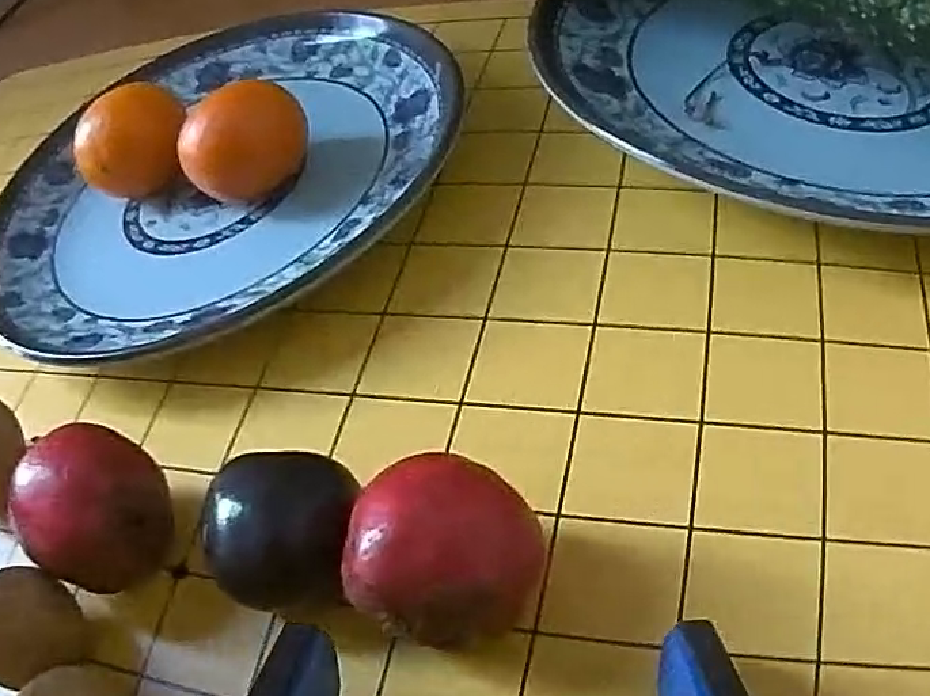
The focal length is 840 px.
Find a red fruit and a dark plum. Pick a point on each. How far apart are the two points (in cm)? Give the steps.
Red fruit: at (444, 548), depth ≈ 11.7 cm
Dark plum: at (279, 531), depth ≈ 12.9 cm
Difference across the image ≈ 2.8 cm
Depth difference = 12.9 - 11.7 = 1.2 cm
Straight-line distance = √(difference across the image² + depth difference²) = √(2.8² + 1.2²) = 3.0 cm
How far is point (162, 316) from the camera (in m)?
0.189
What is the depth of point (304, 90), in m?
0.239
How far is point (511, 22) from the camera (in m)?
0.253
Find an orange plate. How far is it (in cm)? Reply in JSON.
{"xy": [367, 168], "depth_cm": 20.8}
